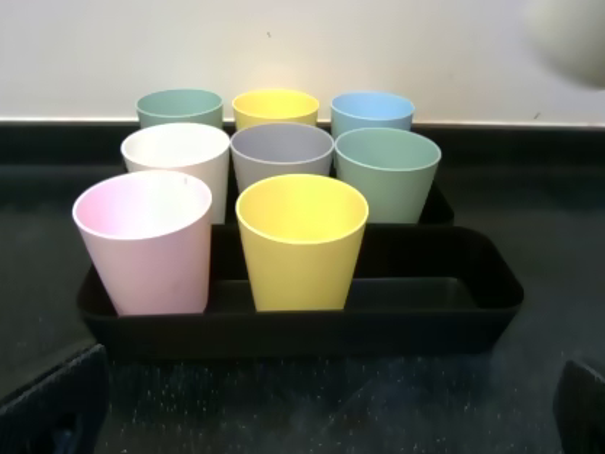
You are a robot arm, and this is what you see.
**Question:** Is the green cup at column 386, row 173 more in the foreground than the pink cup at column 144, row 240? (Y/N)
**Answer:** N

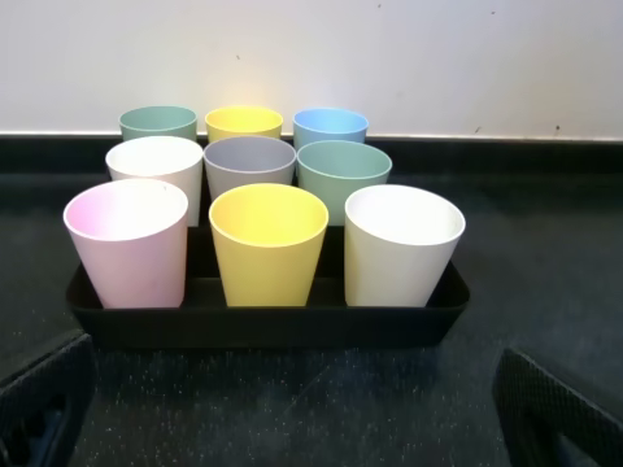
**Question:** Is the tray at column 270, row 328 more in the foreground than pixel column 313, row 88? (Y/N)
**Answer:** Y

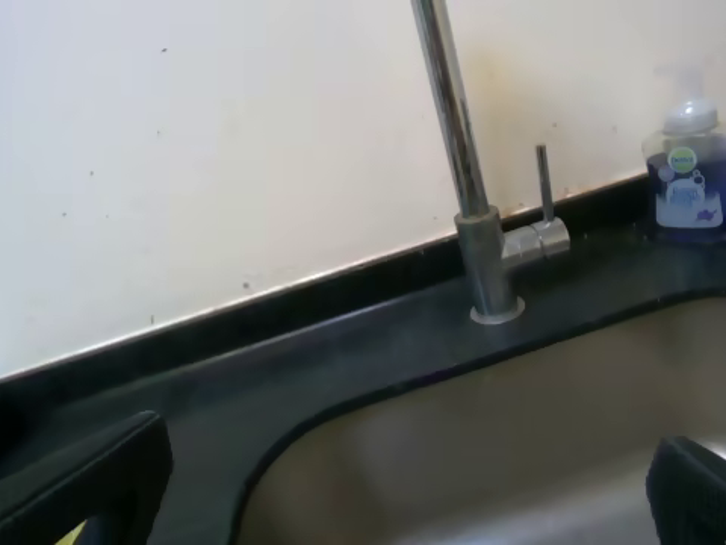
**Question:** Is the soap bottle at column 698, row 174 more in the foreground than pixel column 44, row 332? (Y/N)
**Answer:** Y

